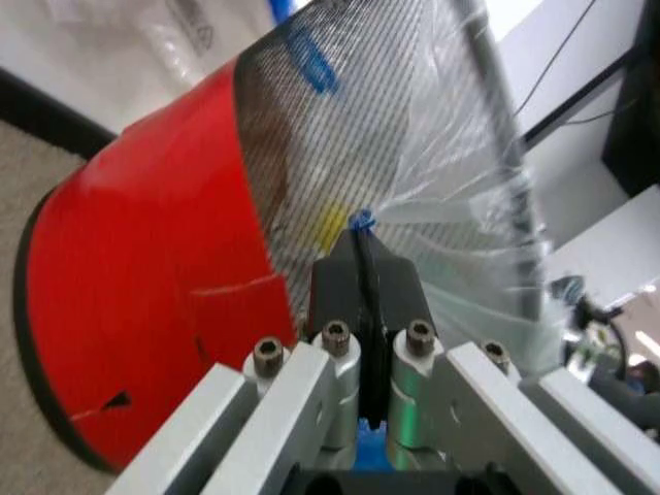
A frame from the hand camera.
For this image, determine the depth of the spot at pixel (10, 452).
roughly 293 millimetres
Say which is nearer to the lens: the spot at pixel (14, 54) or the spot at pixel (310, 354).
the spot at pixel (310, 354)
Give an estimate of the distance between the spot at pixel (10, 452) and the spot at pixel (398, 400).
roughly 379 millimetres
